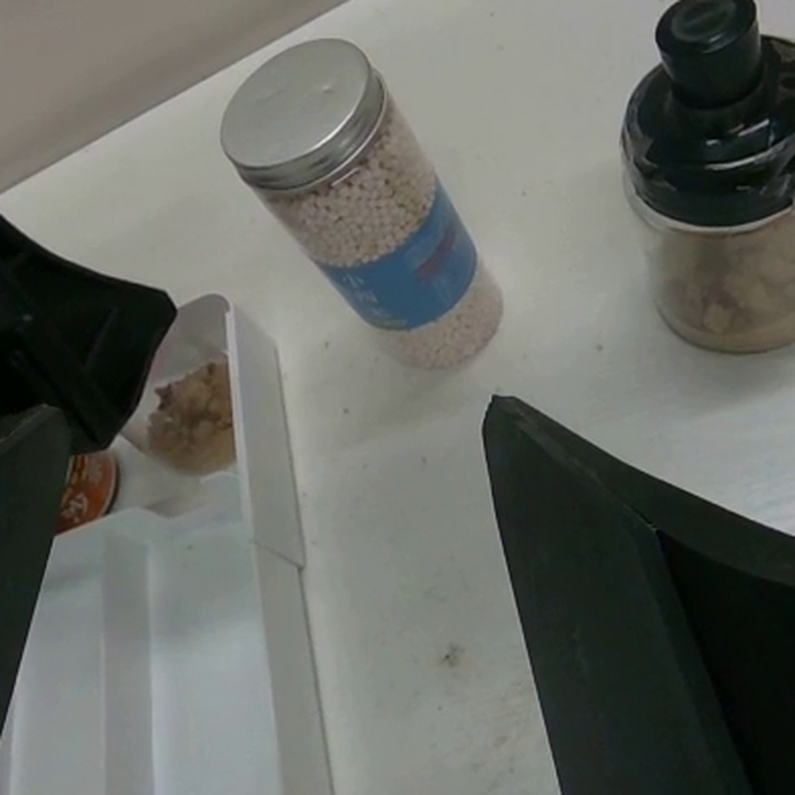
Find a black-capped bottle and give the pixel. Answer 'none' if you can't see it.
column 733, row 199
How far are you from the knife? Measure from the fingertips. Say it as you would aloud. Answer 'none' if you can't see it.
none
